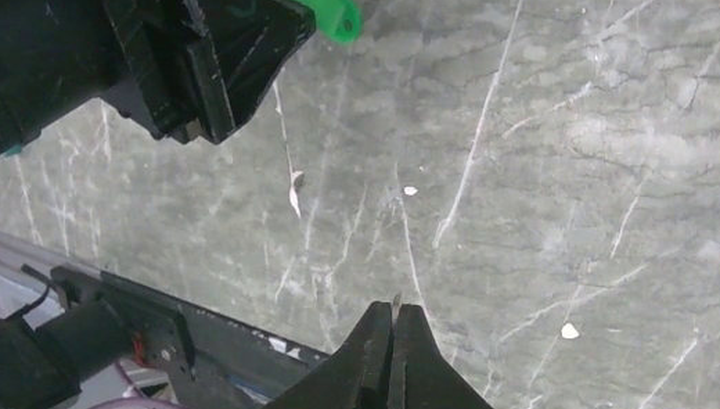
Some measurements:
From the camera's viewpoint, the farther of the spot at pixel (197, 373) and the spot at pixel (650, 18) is the spot at pixel (197, 373).
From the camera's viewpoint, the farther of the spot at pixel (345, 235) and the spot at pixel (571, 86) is the spot at pixel (345, 235).
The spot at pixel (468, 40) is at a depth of 261 mm.
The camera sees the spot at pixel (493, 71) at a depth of 259 mm.
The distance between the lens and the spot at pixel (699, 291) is 236 mm.
